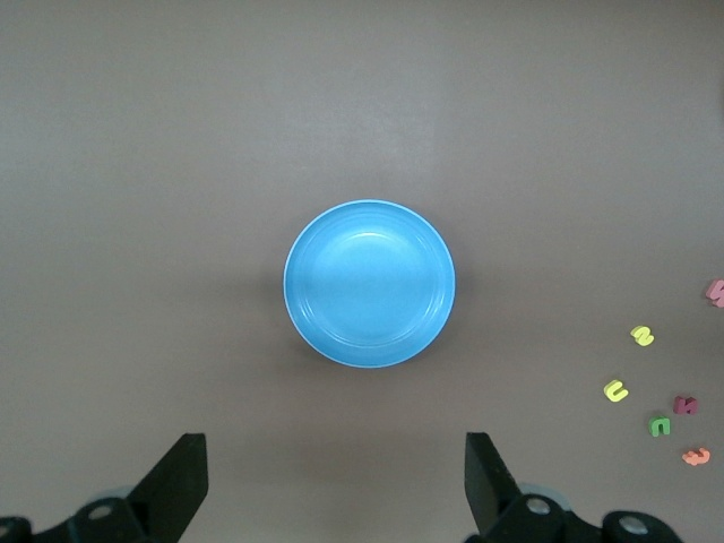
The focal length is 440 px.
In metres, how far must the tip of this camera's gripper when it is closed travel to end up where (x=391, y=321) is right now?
0.37

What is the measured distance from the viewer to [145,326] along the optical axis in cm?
53.4

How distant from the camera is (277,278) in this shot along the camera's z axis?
0.53m

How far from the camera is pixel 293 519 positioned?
0.58 metres

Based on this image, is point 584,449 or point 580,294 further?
point 584,449

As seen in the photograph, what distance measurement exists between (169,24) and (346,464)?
22.16 inches

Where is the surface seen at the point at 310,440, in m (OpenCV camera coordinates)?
(-0.071, 0.212, 0.564)

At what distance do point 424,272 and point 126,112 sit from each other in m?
0.39

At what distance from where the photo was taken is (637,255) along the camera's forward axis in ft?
1.73

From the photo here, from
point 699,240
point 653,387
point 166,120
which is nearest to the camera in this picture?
point 166,120

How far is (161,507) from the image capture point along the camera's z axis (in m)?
0.12

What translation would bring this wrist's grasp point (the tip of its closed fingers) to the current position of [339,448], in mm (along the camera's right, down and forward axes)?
(-23, 161, 403)

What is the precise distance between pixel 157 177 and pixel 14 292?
229 mm

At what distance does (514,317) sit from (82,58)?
0.58m

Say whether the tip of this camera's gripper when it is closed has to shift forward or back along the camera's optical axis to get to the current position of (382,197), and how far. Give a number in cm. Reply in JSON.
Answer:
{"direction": "forward", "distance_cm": 34.7}

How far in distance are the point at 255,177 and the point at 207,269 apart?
0.12 meters

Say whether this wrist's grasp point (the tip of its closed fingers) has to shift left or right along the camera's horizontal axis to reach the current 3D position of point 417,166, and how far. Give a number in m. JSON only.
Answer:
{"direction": "right", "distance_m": 0.071}

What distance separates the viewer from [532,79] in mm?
490

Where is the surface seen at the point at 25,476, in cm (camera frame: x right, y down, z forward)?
(-44.3, 26.1, 56.7)

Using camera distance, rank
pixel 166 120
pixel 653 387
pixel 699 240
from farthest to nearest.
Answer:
pixel 653 387 → pixel 699 240 → pixel 166 120

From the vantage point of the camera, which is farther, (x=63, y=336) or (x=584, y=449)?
(x=584, y=449)

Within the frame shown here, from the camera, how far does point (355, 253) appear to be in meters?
0.52

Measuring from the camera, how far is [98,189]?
504 millimetres

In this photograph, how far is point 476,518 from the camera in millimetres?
131

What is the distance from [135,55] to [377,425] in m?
0.52

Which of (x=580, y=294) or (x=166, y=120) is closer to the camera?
(x=166, y=120)

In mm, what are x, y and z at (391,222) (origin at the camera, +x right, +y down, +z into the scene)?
(31, -62, 508)
